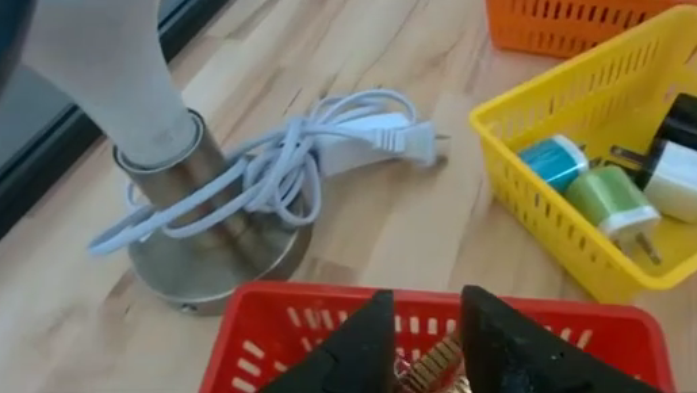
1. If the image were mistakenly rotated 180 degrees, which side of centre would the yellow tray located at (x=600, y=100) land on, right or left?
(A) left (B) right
(A)
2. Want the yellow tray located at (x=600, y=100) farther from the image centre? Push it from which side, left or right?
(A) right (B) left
(B)
